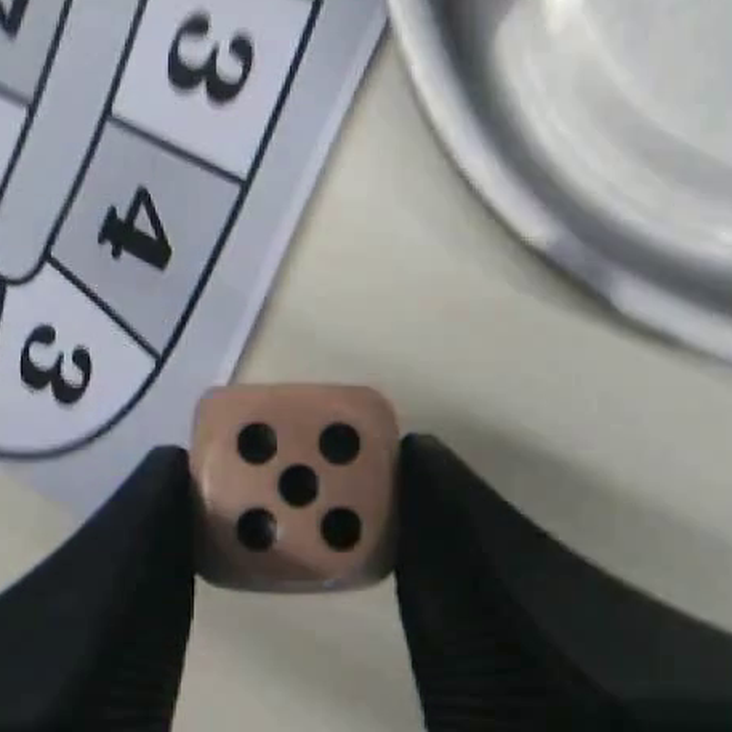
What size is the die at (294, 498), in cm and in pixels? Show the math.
Physical size ≈ 2.8 cm
Opposite edges: (294, 385), (294, 591)
Size in the image = 591 - 385 = 206 px
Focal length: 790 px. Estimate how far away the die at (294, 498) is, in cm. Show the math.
Distance = focal length · physical size / size in the image = 790 · 2.8 / 206 = 10.7 cm
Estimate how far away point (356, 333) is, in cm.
19.6
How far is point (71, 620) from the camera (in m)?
0.07
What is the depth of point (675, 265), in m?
0.17
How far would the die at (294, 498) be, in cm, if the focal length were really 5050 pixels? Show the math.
Distance = focal length · physical size / size in the image = 5050 · 2.8 / 206 = 68.6 cm
